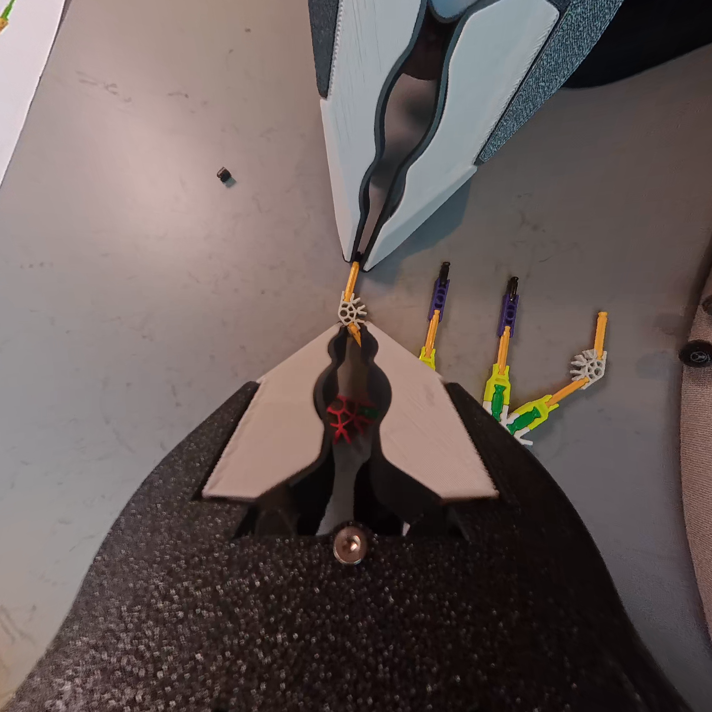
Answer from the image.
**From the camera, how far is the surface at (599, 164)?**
roughly 167 millimeters

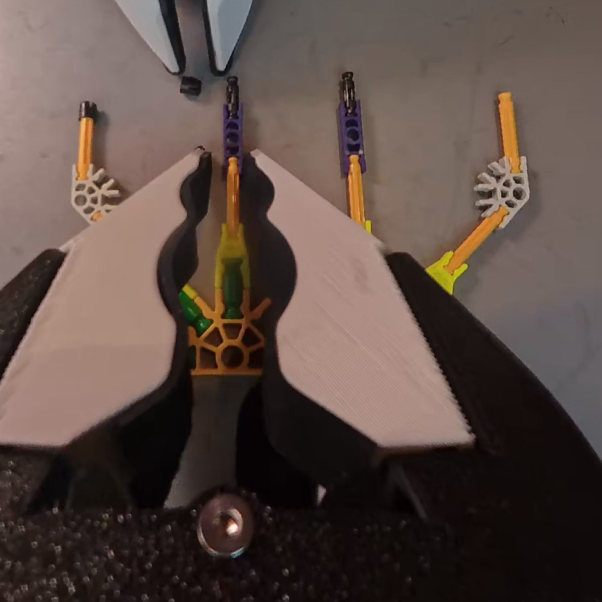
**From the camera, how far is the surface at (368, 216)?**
roughly 152 millimeters

